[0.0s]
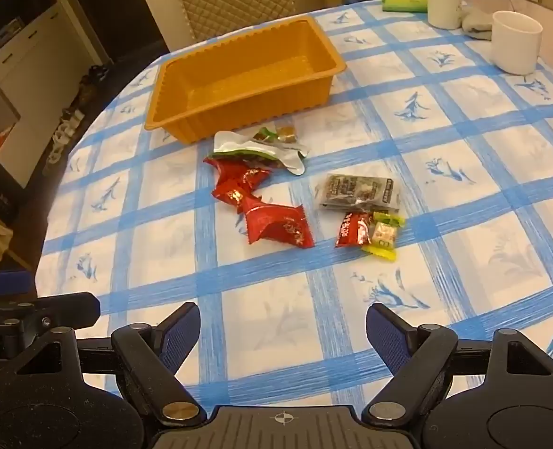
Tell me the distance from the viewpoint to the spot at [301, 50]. 22.0 inches
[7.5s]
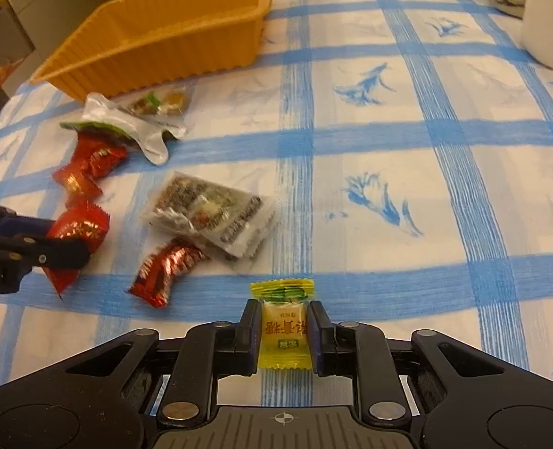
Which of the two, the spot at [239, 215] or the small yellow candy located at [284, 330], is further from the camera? the spot at [239, 215]
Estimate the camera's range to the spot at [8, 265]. 5.2 inches
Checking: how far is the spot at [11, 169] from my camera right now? 13.0 inches
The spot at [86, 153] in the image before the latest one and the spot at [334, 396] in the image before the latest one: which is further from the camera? the spot at [86, 153] in the image before the latest one
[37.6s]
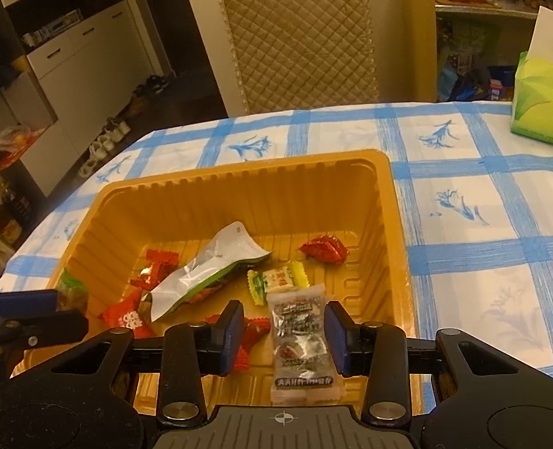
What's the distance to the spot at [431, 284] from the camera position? 9.8 inches
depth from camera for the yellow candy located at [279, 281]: 10.5 inches
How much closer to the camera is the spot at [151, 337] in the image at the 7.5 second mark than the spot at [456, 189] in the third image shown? 8.8 inches
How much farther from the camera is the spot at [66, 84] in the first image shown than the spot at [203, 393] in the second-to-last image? 90.5 inches
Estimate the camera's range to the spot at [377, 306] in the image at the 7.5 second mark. 6.9 inches
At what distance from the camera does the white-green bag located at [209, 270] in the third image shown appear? 10.9 inches
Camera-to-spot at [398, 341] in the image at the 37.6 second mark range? 3.3 inches
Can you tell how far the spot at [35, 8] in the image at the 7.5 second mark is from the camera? 63.4 inches
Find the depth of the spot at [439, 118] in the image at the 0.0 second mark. 15.9 inches
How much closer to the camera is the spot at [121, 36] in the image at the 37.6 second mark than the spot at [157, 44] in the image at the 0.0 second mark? 20.5 inches
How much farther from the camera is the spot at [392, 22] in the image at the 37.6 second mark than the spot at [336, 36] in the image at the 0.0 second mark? 16.0 inches
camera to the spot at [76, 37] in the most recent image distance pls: 74.7 inches
